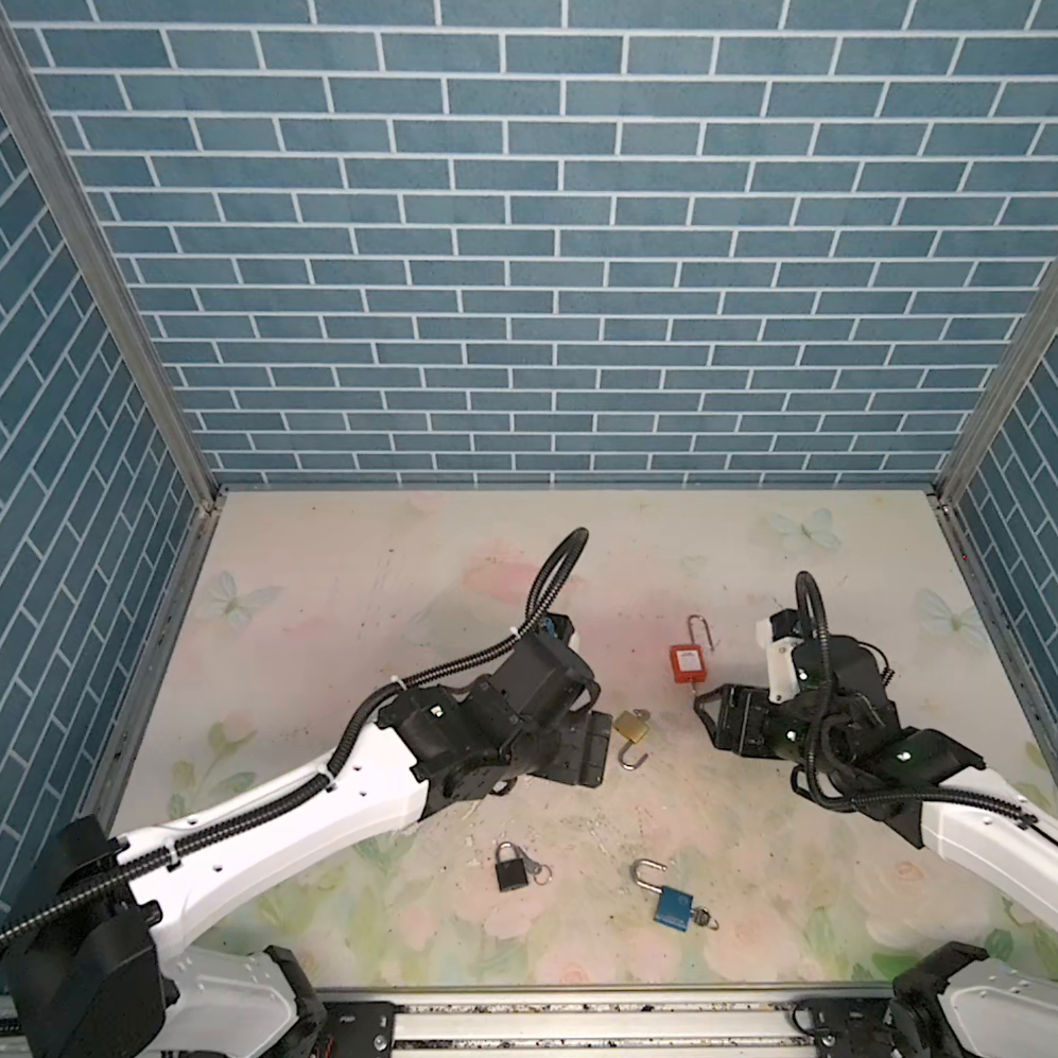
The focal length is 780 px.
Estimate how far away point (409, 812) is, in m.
0.528
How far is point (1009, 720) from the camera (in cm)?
100.2
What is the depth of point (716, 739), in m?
0.766
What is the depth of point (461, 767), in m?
0.542
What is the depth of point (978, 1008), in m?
0.614
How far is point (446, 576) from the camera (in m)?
1.127
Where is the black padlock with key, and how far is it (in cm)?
(514, 869), 85.5 cm
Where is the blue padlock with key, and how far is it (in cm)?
(677, 908), 82.9 cm
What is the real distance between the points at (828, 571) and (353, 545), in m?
0.703
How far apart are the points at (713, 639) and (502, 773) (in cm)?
54.3
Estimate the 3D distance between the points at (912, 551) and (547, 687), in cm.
81.0
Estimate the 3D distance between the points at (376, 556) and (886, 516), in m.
0.785
